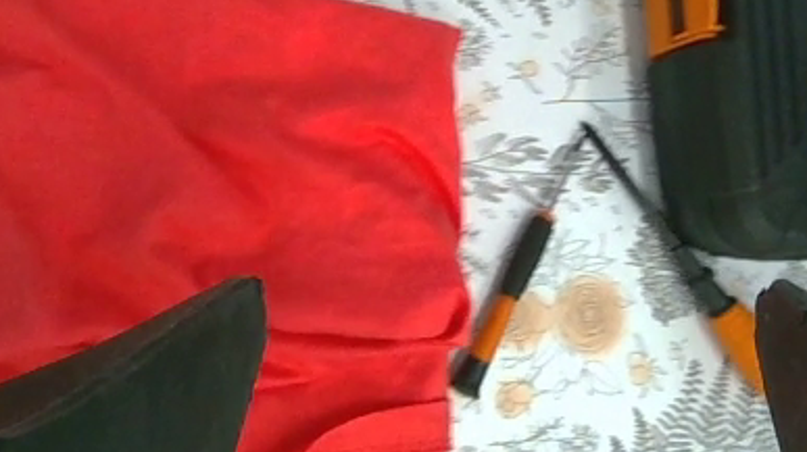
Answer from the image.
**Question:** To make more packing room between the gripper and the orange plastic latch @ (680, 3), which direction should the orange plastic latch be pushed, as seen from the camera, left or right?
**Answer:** Right

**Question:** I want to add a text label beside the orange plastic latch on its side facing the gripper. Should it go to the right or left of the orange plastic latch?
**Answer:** Left

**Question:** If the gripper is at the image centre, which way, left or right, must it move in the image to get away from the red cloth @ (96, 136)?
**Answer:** Right

